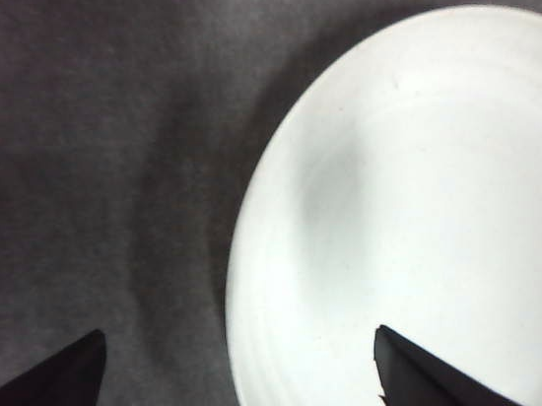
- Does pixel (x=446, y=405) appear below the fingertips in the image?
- Yes.
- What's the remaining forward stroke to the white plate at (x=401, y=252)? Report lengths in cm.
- 6.1 centimetres.
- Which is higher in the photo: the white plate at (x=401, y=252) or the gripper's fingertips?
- The white plate at (x=401, y=252).
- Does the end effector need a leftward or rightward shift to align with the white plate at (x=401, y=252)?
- Right.
